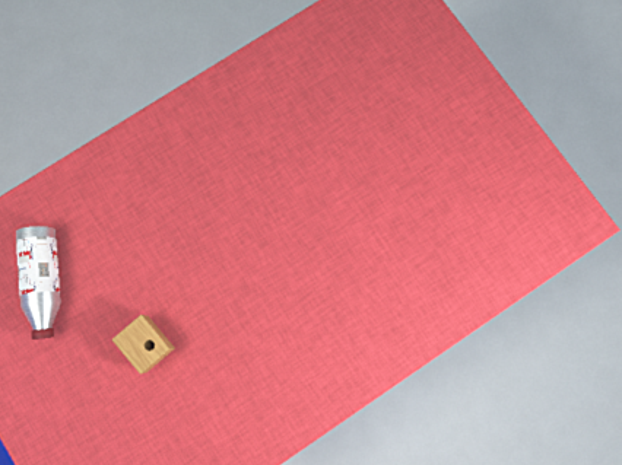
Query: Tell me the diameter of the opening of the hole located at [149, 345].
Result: 16 millimetres
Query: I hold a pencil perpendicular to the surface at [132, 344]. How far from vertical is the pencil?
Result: 0 deg
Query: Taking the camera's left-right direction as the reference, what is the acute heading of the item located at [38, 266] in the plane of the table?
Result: 82 deg
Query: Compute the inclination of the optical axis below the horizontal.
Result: 78 deg
